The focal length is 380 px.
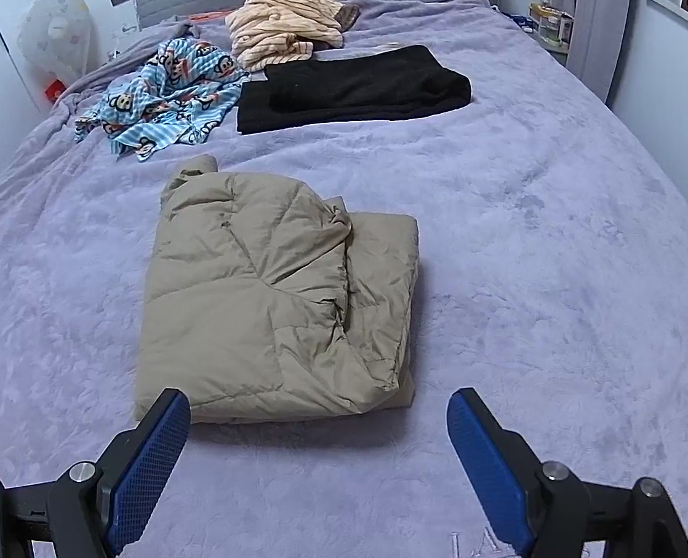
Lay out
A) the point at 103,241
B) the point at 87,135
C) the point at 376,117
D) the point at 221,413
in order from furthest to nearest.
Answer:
the point at 87,135 → the point at 376,117 → the point at 103,241 → the point at 221,413

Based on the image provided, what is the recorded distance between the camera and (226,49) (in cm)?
105.8

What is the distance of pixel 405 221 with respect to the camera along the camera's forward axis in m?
0.426

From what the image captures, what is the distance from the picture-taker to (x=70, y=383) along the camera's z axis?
0.419m

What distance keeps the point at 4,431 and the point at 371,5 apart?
1.494m

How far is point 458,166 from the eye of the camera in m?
0.595

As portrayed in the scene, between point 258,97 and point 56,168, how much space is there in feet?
1.901

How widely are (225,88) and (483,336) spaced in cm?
82.8

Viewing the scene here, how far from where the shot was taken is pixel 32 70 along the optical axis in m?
1.419

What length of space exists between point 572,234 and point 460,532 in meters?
0.430

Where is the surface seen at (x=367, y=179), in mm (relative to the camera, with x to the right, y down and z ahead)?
(38, -160, 599)

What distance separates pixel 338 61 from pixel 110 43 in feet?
6.120

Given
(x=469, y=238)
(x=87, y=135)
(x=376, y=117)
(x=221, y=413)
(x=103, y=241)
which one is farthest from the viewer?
(x=87, y=135)

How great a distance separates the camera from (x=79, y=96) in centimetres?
105.3

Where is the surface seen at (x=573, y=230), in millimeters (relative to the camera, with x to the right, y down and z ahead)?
(346, -75, 495)

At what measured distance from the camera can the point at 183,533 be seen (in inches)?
11.53

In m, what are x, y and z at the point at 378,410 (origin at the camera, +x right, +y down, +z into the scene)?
(0.037, 0.134, 0.371)

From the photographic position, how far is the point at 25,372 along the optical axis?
427 mm

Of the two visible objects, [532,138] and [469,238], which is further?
[532,138]

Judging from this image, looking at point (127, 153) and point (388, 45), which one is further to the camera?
point (388, 45)

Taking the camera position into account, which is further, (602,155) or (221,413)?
(602,155)

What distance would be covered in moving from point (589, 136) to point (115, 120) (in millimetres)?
1084

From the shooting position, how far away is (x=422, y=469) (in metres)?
0.327
